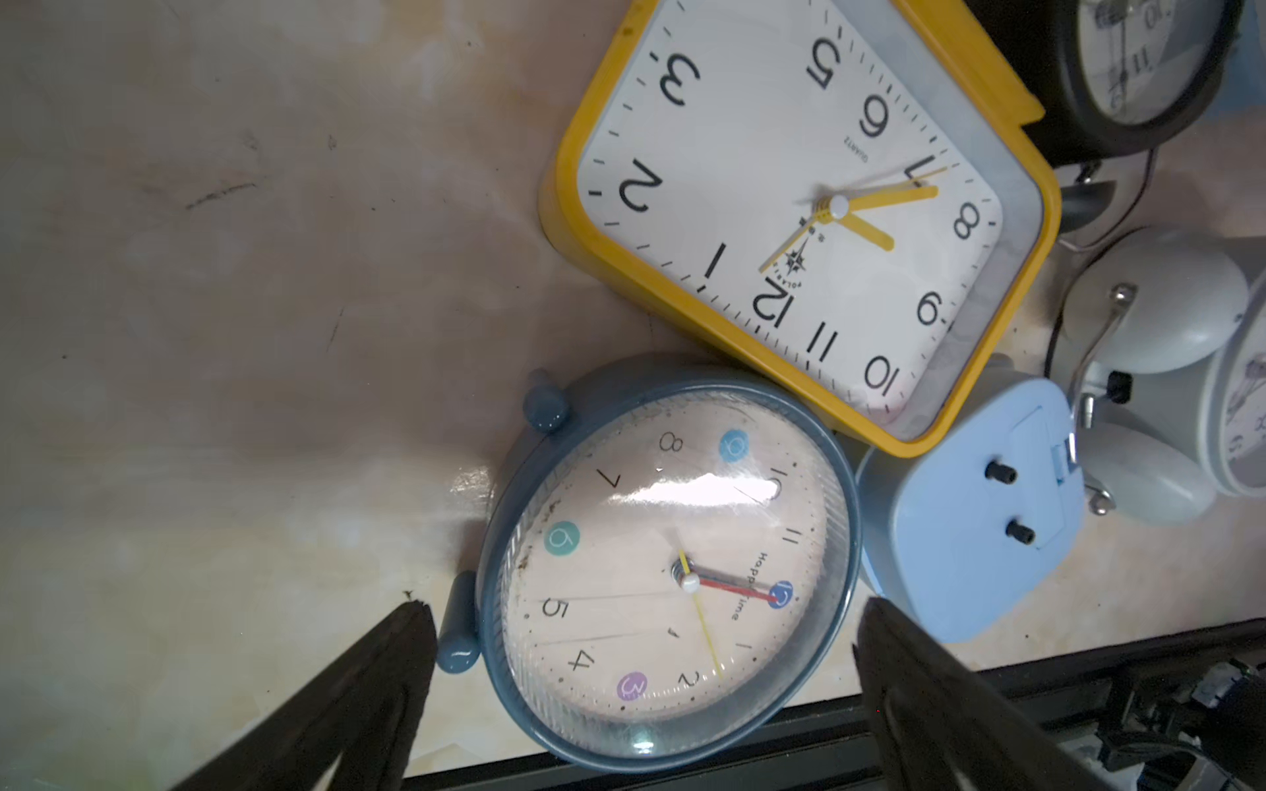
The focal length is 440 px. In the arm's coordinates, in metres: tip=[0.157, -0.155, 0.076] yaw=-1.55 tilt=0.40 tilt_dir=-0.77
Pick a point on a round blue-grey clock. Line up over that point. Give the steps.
Round blue-grey clock: pixel (648, 611)
Spot straight below the gripper: (603, 541)
Offset right in the picture ≈ 0.014 m
Offset up in the picture ≈ -0.025 m
Picture right, in the arm's axes = (cos(yaw), sin(yaw)) = (cos(-1.55), sin(-1.55)) = (0.021, -1.000)
Picture up, in the arm's axes = (-sin(yaw), cos(yaw)) = (1.000, 0.021)
Move = offset right × picture right + offset up × picture up = 0.014 × (0.021, -1.000) + (-0.025) × (1.000, 0.021) = (-0.025, -0.015) m
New position = tip + move = (0.157, -0.155) + (-0.025, -0.015) = (0.132, -0.170) m
Distance to move = √((-0.025)² + (-0.015)²) = 0.029 m
Lined up before the move (within 0.02 m)? 0.029 ≥ 0.02, so no
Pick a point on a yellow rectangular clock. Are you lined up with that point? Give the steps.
Yellow rectangular clock: pixel (798, 182)
Spot straight below the gripper: (603, 541)
Offset right in the picture ≈ 0.058 m
Offset up in the picture ≈ 0.095 m
Picture right, in the arm's axes = (cos(yaw), sin(yaw)) = (cos(-1.55), sin(-1.55)) = (0.021, -1.000)
Picture up, in the arm's axes = (-sin(yaw), cos(yaw)) = (1.000, 0.021)
Move = offset right × picture right + offset up × picture up = 0.058 × (0.021, -1.000) + 0.095 × (1.000, 0.021) = (0.096, -0.056) m
New position = tip + move = (0.157, -0.155) + (0.096, -0.056) = (0.253, -0.211) m
Distance to move = √(0.096² + (-0.056)²) = 0.111 m
Lined up (within 0.02 m)? 0.111 ≥ 0.02, so no
